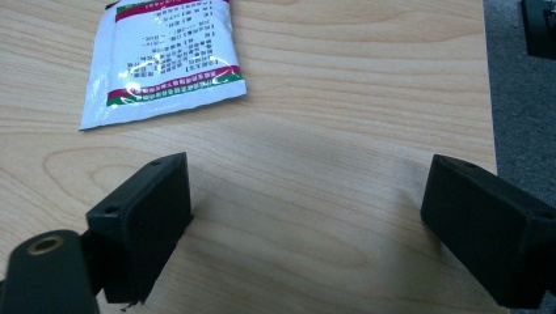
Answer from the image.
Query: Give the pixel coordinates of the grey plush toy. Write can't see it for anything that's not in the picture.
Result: can't see it
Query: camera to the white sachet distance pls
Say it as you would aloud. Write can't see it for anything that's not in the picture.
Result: Thirteen centimetres
